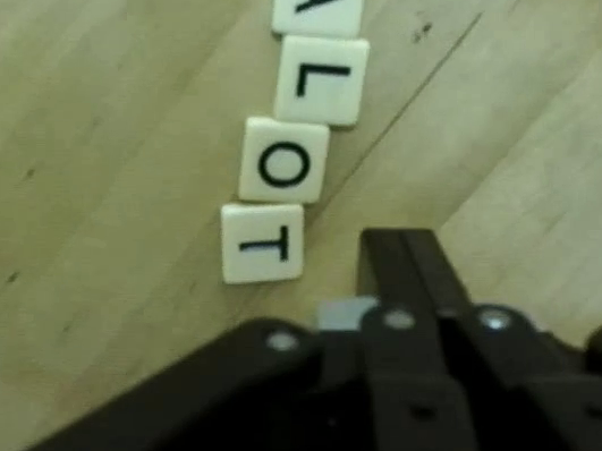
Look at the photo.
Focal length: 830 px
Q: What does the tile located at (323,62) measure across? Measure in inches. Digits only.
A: 0.7
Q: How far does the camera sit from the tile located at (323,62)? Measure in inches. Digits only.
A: 7.0
